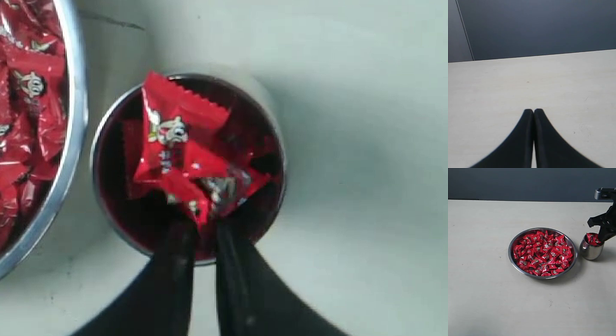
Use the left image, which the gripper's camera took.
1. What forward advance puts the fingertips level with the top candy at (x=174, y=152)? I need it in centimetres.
1.7 centimetres
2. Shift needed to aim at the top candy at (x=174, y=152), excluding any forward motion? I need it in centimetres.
0.9 centimetres to the left / 2.3 centimetres up
